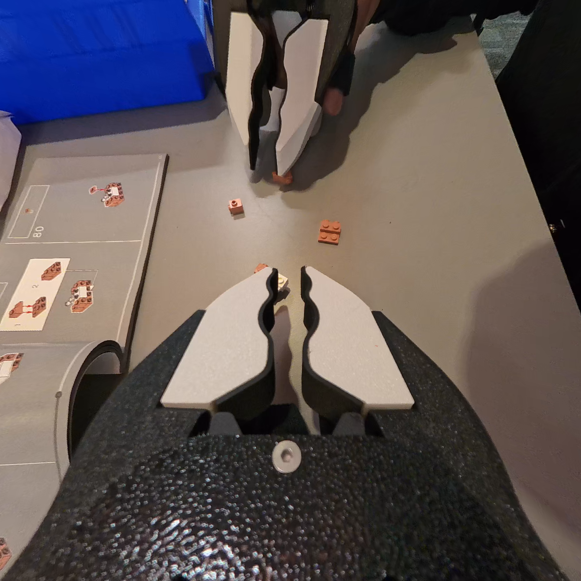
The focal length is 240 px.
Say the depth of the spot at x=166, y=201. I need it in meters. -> I'd say 0.216 m.
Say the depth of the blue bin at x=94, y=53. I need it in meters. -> I'd say 0.205 m.
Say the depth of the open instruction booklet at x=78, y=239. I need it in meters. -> I'd say 0.202 m.
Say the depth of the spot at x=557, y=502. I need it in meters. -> I'd say 0.136 m.
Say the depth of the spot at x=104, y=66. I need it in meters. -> I'd say 0.215 m.
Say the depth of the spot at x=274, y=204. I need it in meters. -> I'd say 0.210 m.
